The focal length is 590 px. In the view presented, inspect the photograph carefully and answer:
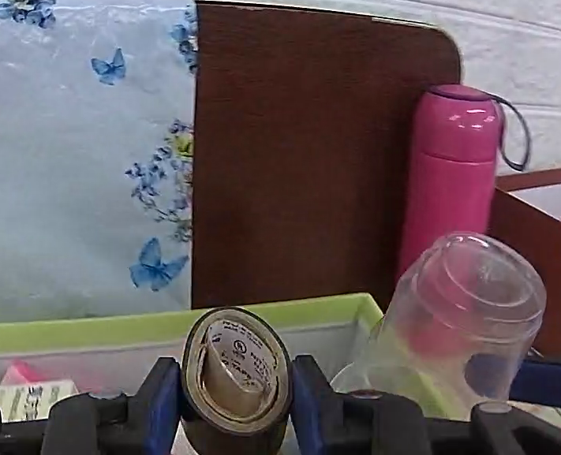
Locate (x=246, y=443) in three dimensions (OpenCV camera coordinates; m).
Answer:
(-0.008, 0.052, 0.134)

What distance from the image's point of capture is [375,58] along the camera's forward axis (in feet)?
1.240

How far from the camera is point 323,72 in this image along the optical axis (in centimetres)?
36.2

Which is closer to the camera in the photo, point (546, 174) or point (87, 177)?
point (87, 177)

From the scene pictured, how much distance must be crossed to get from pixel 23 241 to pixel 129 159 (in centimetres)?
7.7

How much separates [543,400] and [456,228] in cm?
21.5

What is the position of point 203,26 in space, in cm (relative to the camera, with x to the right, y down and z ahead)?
(-4.2, -11.3, 31.4)

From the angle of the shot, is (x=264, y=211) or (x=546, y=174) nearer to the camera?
(x=264, y=211)

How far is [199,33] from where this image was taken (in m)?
0.314

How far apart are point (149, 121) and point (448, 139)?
19.3 cm

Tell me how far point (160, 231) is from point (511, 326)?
0.771 feet

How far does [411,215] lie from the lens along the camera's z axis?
0.412 meters

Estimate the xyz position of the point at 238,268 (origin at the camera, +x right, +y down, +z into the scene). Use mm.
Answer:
(-28, 27, 392)

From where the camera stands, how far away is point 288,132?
14.48 inches

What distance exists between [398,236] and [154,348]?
0.227 meters

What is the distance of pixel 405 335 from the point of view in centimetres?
18.0

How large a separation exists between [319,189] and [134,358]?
0.171 meters

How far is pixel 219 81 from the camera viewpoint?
13.04 inches

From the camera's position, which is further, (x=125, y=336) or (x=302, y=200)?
(x=302, y=200)

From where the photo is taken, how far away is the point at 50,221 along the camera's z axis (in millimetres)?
313

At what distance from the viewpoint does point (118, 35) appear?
0.290 metres

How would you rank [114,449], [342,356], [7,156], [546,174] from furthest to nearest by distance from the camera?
[546,174] → [342,356] → [7,156] → [114,449]

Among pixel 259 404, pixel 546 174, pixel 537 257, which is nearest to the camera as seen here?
pixel 259 404
